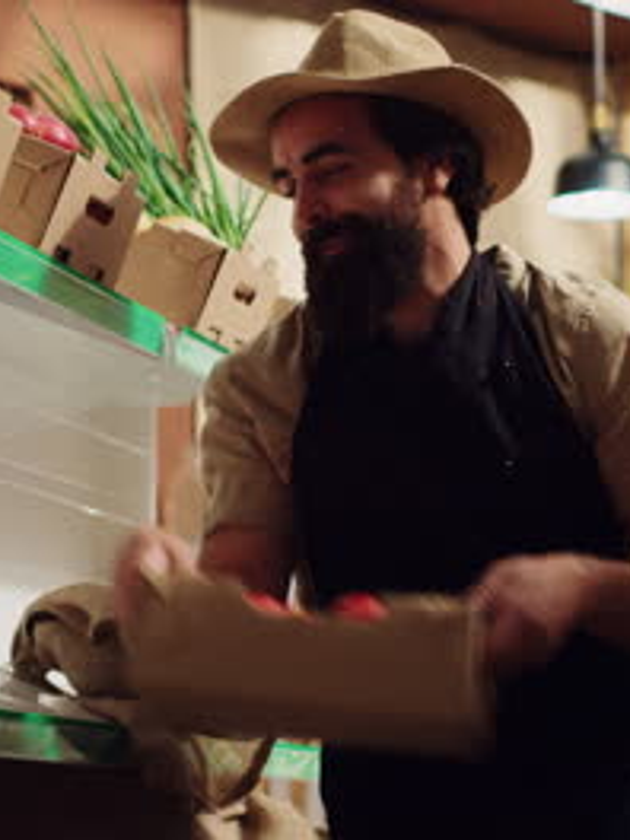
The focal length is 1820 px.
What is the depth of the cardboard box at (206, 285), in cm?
251.4
